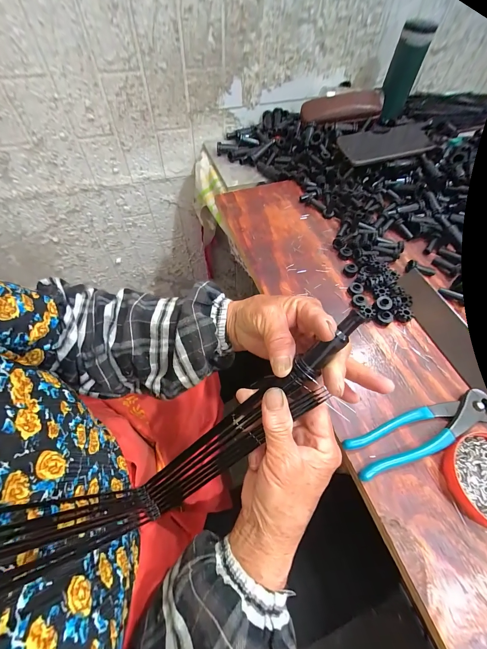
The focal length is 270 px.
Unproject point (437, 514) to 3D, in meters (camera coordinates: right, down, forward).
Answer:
(0.171, 0.167, 0.237)

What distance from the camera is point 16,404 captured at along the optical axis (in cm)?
17.7

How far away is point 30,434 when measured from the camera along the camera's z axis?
17.3cm

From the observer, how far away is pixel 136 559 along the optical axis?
25.0 centimetres

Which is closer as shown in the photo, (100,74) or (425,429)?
(425,429)

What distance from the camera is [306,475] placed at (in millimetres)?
204

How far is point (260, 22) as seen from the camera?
19.57 inches

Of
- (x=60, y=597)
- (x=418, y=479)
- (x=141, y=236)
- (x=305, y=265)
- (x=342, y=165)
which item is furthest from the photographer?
(x=141, y=236)

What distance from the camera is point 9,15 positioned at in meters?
0.403

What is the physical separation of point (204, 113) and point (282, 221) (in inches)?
14.19

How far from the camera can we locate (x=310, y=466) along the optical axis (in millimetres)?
212

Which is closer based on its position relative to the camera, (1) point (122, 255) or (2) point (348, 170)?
(2) point (348, 170)

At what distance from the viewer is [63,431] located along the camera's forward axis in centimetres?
19.5

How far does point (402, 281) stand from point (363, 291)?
0.191 feet

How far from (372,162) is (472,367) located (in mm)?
380

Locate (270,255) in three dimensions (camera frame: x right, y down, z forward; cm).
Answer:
(4.1, -10.7, 41.5)

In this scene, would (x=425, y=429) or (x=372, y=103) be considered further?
(x=372, y=103)

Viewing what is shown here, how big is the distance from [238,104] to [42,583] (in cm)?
80.0

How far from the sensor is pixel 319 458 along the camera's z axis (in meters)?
0.216

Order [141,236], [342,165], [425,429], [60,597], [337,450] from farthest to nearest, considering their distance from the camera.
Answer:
[141,236]
[342,165]
[425,429]
[337,450]
[60,597]

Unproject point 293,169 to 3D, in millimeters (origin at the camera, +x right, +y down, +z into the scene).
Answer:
(102, -316, 547)

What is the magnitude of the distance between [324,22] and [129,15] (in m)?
0.371

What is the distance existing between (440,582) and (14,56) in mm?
858
